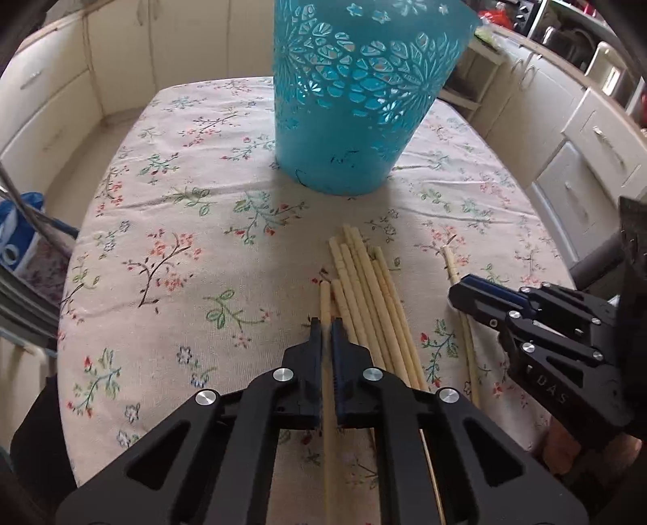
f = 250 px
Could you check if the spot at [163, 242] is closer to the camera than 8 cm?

No

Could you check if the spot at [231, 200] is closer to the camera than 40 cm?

Yes

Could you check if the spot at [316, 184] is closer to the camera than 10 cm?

No

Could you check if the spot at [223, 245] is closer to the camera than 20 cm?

Yes

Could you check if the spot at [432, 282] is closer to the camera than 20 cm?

Yes

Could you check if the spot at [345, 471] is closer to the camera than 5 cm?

No

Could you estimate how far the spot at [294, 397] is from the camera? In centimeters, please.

7.4

